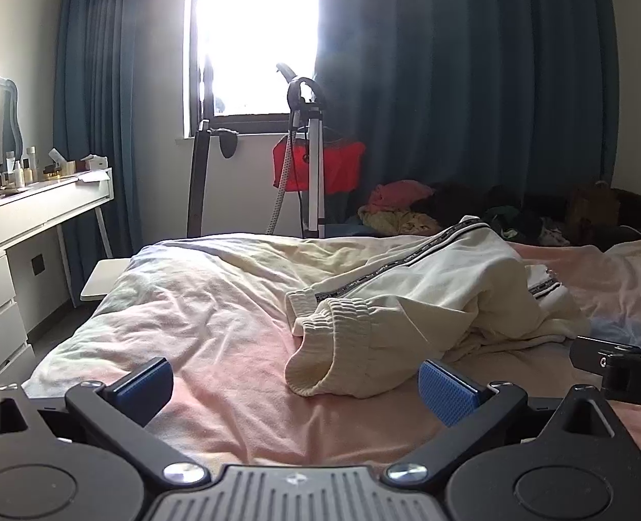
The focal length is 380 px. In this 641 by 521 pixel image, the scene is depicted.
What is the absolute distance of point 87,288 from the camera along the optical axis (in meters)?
1.17

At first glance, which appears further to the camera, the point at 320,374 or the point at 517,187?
the point at 517,187

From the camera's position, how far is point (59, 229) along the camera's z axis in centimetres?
167.1

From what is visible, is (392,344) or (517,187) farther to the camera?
(517,187)

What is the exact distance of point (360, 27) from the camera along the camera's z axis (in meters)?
1.51

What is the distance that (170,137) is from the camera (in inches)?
70.41

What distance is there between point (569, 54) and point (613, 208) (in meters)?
0.86

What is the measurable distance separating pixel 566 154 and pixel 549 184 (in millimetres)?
203

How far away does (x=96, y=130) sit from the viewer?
5.296 ft

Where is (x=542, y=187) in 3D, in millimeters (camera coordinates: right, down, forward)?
(1177, -392, 1745)

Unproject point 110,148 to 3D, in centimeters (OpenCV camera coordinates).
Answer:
(-106.6, -58.7, 167.4)

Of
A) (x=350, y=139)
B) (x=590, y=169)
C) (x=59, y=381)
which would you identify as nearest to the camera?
(x=59, y=381)

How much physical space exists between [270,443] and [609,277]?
886 mm

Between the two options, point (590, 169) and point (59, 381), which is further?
point (590, 169)

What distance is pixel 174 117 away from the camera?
1.76 m

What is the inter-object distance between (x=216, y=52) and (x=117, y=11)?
591mm

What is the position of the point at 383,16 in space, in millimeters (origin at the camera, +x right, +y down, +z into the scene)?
(305, -1122, 1482)

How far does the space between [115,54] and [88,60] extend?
0.504ft

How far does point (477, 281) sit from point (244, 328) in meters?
0.34

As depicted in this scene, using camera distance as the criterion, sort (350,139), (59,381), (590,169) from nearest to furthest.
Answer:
1. (59,381)
2. (350,139)
3. (590,169)

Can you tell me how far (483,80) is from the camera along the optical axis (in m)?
1.56

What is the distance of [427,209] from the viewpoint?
152.0 cm

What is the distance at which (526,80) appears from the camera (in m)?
1.54
